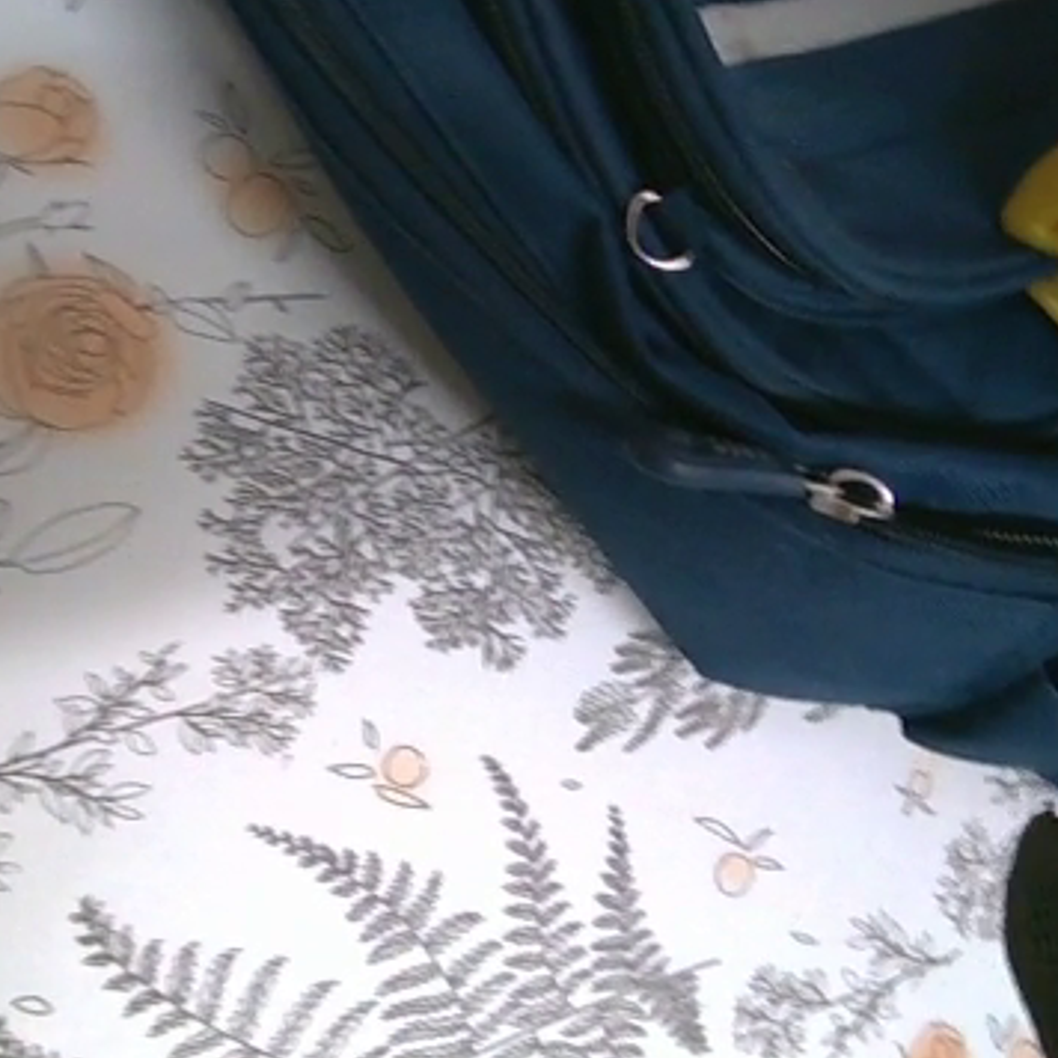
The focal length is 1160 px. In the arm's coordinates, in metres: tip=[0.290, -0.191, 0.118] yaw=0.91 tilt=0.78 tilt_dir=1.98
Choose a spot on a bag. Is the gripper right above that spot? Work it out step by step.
Bag: at (679, 52)
Spot straight below the gripper: (193, 799)
Gap right in the image ≈ 0.054 m
Gap up in the image ≈ 0.108 m
Image right, in the arm's axes = (cos(yaw), sin(yaw)) = (cos(0.91), sin(0.91)) = (0.614, 0.790)
Image up, in the arm's axes = (-sin(yaw), cos(yaw)) = (-0.790, 0.614)
Move = gap right · image right + gap up · image up = 0.054 · (0.614, 0.790) + 0.108 · (-0.790, 0.614) = (-0.052, 0.109) m
Goal = tip + move = (0.290, -0.191) + (-0.052, 0.109) = (0.238, -0.082) m
Distance to move = √((-0.052)² + 0.109²) = 0.121 m
Lined up (within 0.02 m)? 0.121 ≥ 0.02, so no
